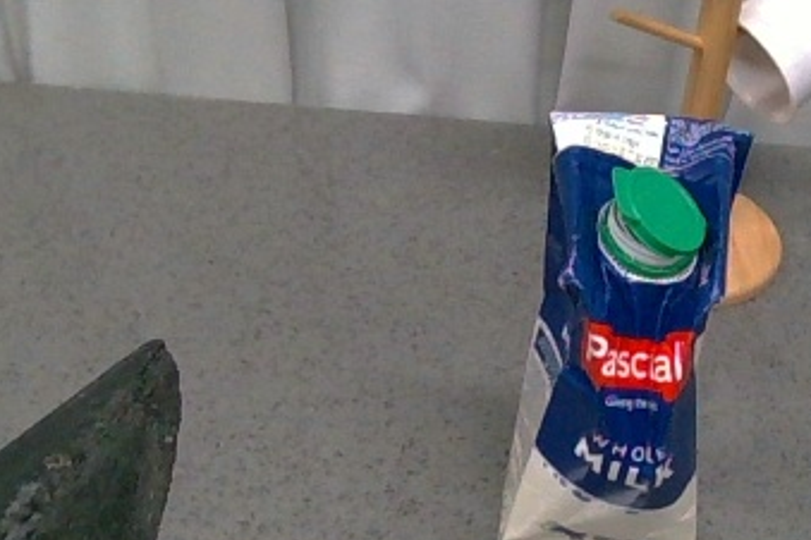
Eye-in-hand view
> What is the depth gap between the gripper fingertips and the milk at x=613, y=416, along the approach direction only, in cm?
approximately 13.5 centimeters
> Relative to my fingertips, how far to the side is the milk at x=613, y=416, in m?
right: 0.030 meters
